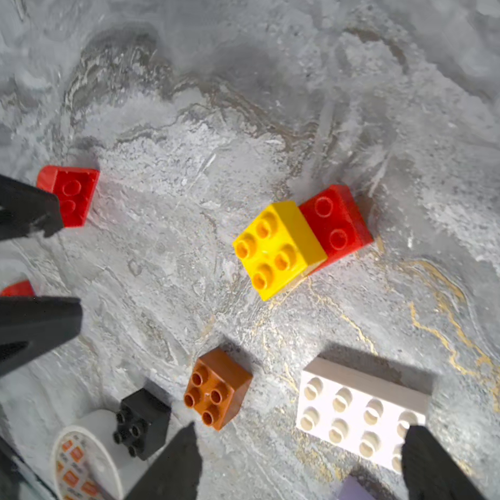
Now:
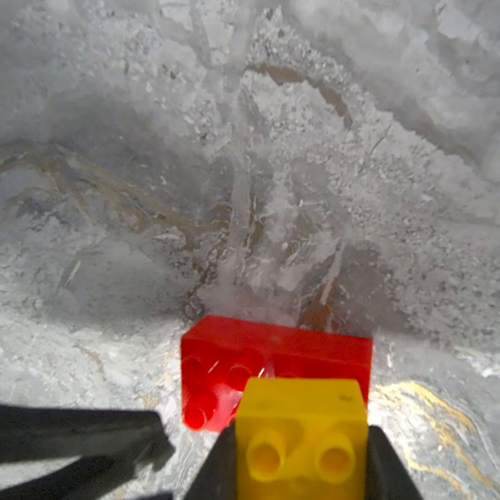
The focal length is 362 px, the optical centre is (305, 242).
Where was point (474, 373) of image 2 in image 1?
[470, 258]
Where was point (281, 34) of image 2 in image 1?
[370, 8]
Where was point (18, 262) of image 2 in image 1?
[176, 153]
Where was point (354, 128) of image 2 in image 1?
[409, 74]
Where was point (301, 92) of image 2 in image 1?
[376, 48]
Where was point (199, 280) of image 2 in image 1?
[289, 173]
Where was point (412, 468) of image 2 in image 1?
[415, 326]
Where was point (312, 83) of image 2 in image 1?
[385, 42]
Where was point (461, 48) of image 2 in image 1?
[490, 22]
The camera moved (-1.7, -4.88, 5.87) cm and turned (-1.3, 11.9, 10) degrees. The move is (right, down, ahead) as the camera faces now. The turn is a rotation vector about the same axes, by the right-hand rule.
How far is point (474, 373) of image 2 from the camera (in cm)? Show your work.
Match in image 1: (470, 258)
Lens distortion: small, but non-square pixels can throw off triangulation
Depth by eye ≈ 12.2 cm
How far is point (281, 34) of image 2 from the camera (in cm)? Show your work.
Match in image 1: (370, 8)
Lens distortion: small, but non-square pixels can throw off triangulation
Depth by eye ≈ 11.8 cm
